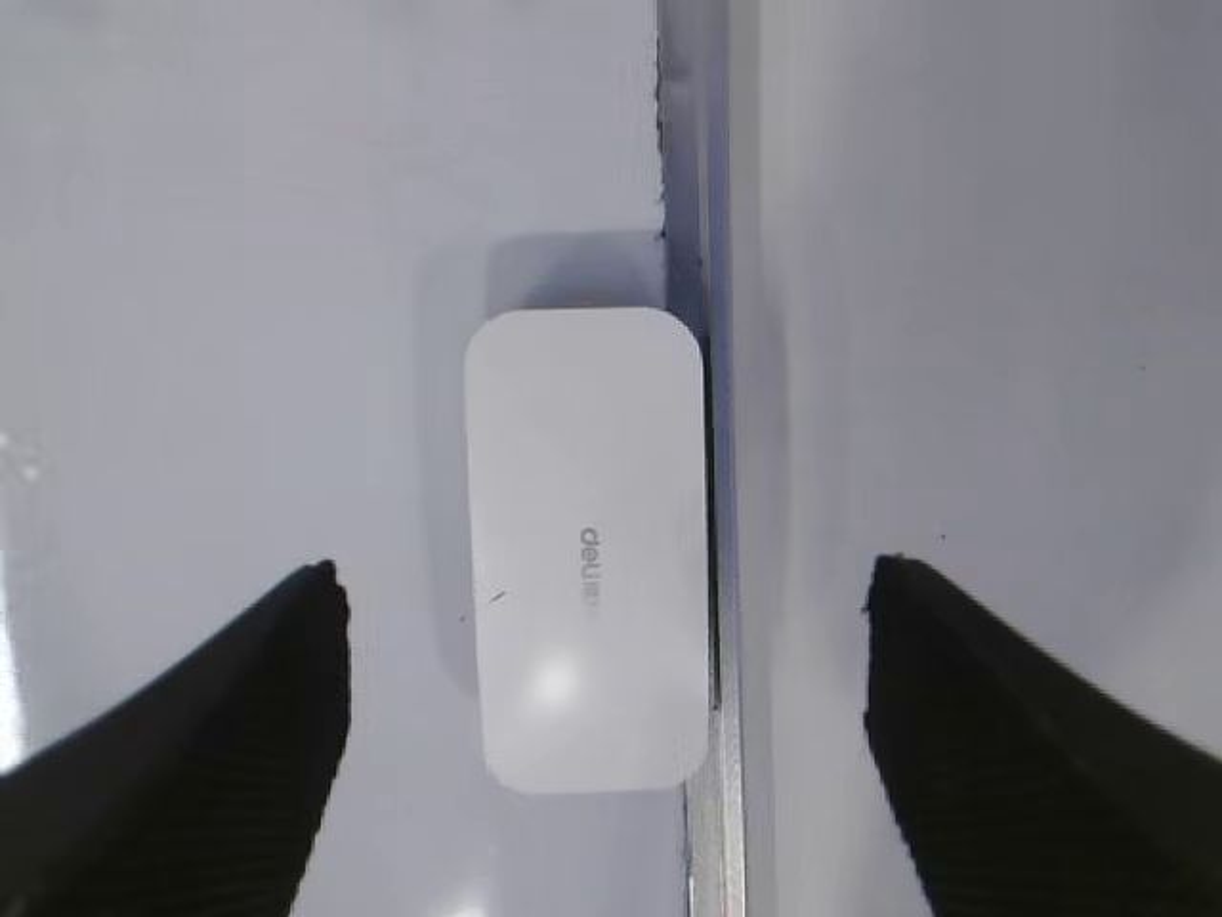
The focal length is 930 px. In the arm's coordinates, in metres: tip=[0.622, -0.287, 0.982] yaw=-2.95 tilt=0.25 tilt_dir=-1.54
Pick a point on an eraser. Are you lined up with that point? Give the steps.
Eraser: pixel (590, 547)
Spot straight below the gripper: (579, 438)
Gap right in the image: about 0.003 m
Gap up in the image: about -0.029 m
Image right, in the arm's axes = (cos(yaw), sin(yaw)) = (cos(-2.95), sin(-2.95)) = (-0.982, -0.190)
Image up, in the arm's axes = (-sin(yaw), cos(yaw)) = (0.190, -0.982)
Move = gap right * image right + gap up * image up = 0.003 * (-0.982, -0.190) + (-0.029) * (0.190, -0.982) = (-0.008, 0.028) m
New position = tip + move = (0.622, -0.287) + (-0.008, 0.028) = (0.614, -0.259) m
Length of the move = sqrt((-0.008)^2 + 0.028^2) = 0.029 m
Lined up (within 0.02 m)? 0.029 >= 0.02, so no
